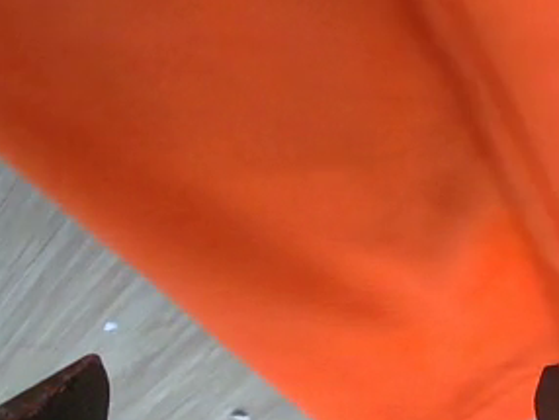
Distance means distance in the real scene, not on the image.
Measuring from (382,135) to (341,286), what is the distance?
0.153 ft

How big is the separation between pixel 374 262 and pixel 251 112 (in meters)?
0.052

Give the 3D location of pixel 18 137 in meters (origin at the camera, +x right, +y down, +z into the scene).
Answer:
(-0.059, -0.016, 0.182)

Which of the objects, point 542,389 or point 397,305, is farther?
point 397,305

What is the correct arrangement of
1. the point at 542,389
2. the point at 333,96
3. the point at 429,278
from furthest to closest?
the point at 429,278 > the point at 333,96 > the point at 542,389

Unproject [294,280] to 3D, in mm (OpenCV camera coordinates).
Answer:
(4, 19, 201)

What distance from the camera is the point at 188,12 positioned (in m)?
0.161

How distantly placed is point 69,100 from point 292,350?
0.288ft

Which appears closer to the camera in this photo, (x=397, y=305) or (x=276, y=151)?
(x=276, y=151)

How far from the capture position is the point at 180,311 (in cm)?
21.8

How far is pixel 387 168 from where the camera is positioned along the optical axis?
18.0cm

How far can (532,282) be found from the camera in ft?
0.650

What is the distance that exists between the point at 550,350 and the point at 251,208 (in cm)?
9.5

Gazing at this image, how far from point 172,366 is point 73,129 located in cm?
8.6

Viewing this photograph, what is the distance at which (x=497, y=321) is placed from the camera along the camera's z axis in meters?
0.208

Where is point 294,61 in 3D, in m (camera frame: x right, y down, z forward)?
(0.003, -0.031, 0.165)

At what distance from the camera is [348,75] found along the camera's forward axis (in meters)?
0.166

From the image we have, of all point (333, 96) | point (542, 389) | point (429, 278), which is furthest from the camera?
point (429, 278)

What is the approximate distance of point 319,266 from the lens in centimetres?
19.9

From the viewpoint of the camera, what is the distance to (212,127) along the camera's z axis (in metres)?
0.177

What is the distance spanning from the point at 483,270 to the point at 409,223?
0.086ft

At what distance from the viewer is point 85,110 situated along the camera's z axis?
0.577ft

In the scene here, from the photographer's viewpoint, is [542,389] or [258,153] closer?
[542,389]
